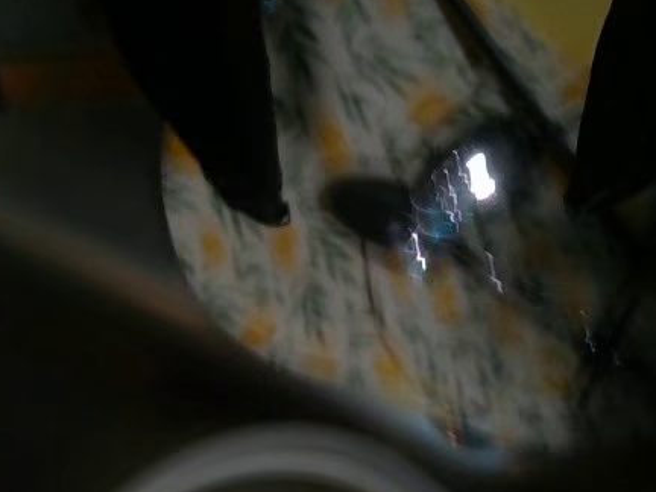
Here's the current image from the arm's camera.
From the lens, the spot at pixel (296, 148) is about 22.8 centimetres away.
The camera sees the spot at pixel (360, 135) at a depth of 22.2 centimetres.
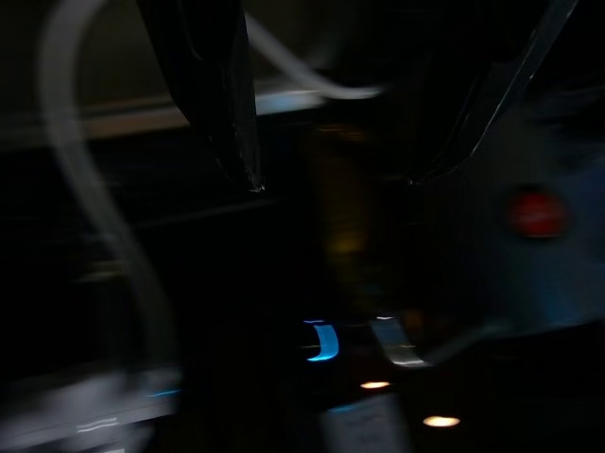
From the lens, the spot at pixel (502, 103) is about 7.4 centimetres away.
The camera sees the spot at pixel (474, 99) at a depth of 7.2 centimetres.
